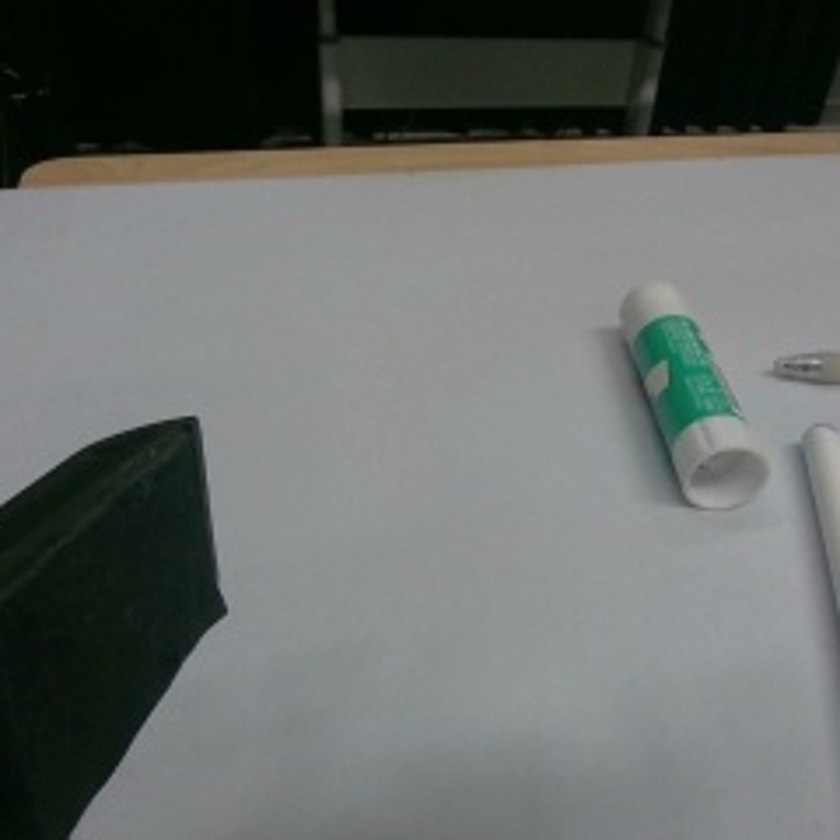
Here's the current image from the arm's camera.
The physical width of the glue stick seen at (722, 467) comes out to 1.0 inches.
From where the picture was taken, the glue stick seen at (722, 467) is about 8.7 inches away.
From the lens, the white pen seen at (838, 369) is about 11.0 inches away.
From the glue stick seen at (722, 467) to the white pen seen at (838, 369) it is 3.6 inches.
